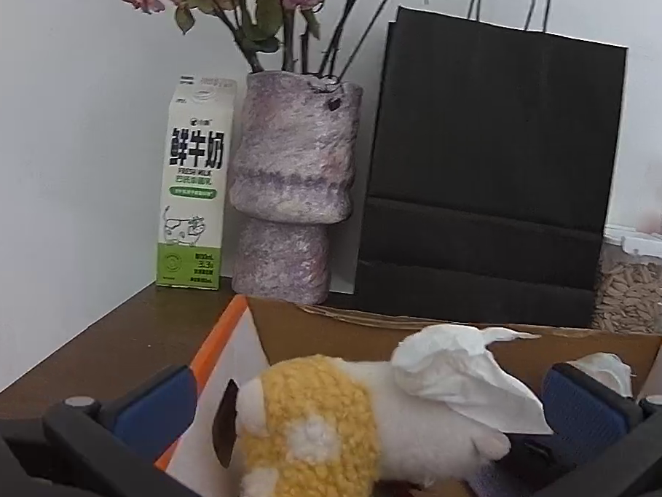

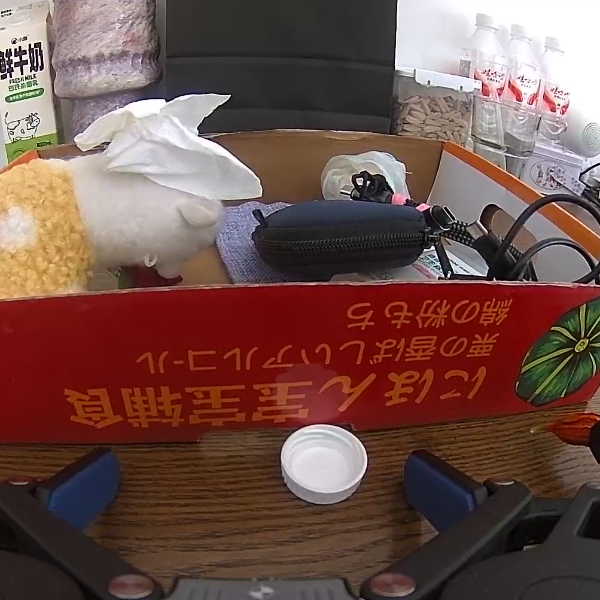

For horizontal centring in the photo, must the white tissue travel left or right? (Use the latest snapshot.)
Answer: right
